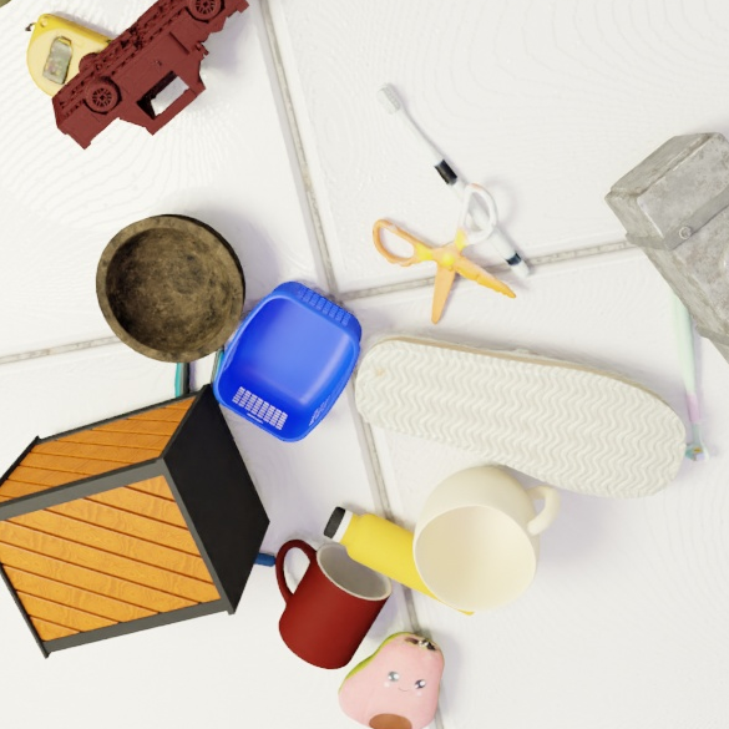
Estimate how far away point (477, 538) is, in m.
0.878
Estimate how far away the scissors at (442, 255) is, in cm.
89.3
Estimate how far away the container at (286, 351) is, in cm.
93.1
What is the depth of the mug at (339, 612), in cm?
100.3
